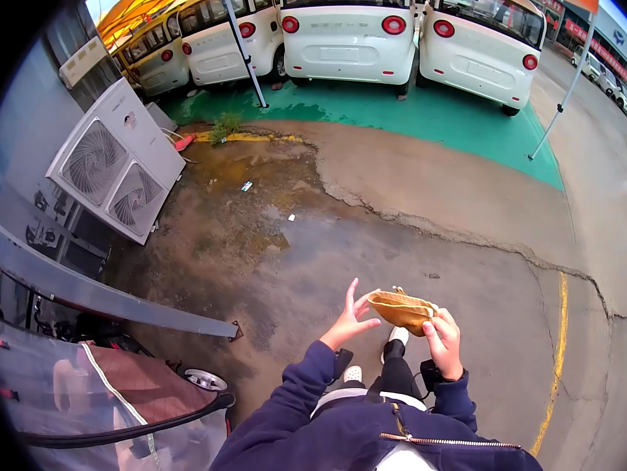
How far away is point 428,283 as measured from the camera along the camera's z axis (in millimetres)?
1345

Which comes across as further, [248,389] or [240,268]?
[240,268]

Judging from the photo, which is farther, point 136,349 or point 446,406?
point 136,349

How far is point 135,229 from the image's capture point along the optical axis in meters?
1.724

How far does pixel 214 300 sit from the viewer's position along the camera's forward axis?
1.527m

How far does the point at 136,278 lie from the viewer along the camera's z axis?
169.2cm

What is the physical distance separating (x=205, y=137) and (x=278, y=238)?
5.105 ft

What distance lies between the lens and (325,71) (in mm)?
1799

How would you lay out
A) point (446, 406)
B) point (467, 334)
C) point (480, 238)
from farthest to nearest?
point (480, 238)
point (467, 334)
point (446, 406)

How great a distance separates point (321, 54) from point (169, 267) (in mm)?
2173

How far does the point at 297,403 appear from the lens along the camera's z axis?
365 mm

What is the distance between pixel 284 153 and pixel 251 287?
1.139 meters

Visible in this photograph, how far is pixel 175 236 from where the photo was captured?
1.844 m

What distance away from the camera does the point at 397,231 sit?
1.532 meters

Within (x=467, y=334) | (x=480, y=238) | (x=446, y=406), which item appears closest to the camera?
(x=446, y=406)

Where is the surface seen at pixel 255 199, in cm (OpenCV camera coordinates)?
(-45.2, -28.2, 182.0)

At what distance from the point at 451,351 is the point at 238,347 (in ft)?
4.593

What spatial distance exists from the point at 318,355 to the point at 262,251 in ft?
4.120

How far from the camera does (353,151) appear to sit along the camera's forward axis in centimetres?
184.6

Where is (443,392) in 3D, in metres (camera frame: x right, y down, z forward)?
(0.229, 0.283, 0.320)

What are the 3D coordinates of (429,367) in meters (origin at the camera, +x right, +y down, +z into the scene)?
(0.219, 0.254, 0.375)

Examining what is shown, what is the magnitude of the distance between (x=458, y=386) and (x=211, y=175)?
2.201 metres
